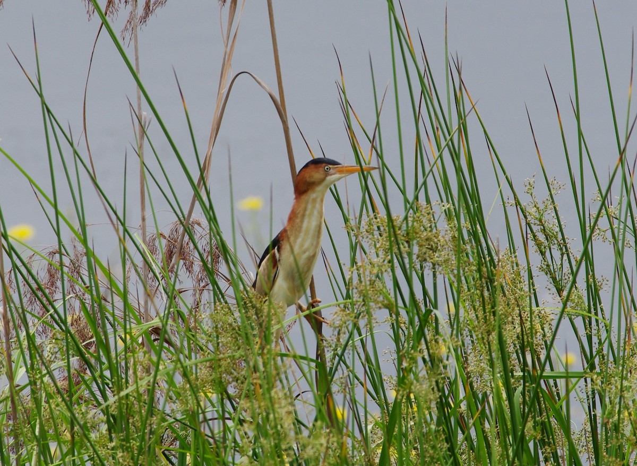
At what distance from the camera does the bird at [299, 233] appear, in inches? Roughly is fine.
43 in
